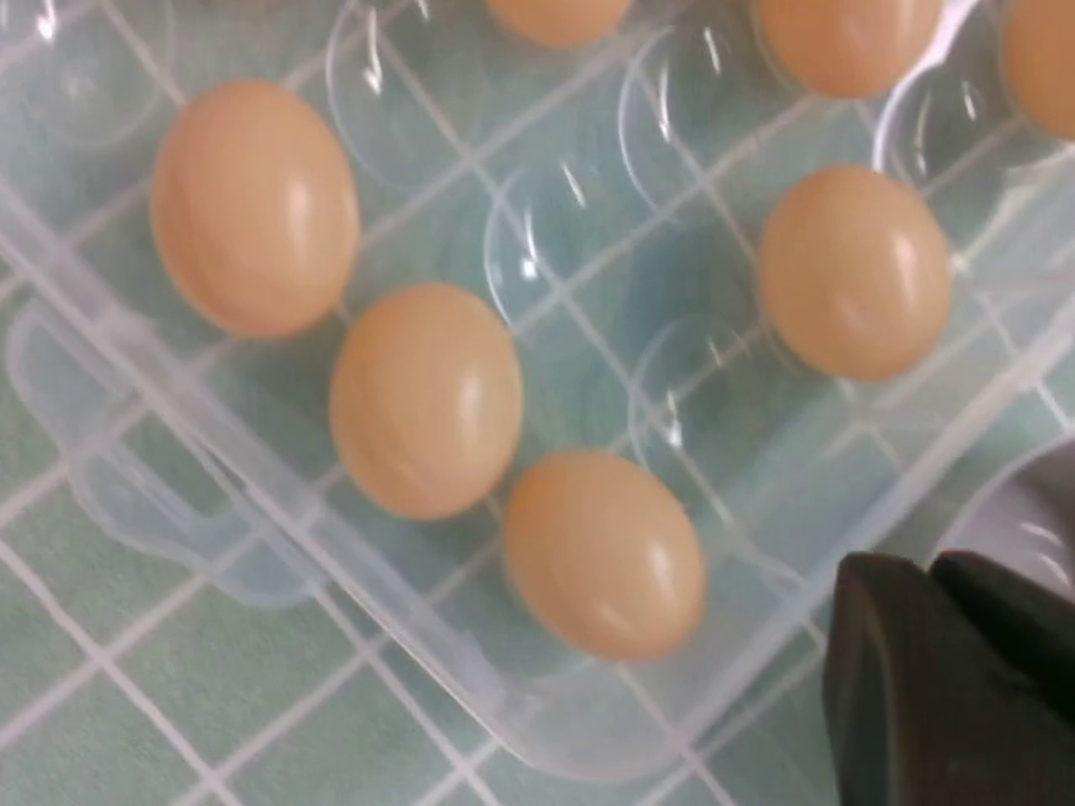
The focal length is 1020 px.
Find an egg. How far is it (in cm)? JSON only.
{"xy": [256, 197], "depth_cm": 20.6}
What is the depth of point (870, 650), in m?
0.103
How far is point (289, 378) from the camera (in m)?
0.249
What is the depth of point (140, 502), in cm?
24.4
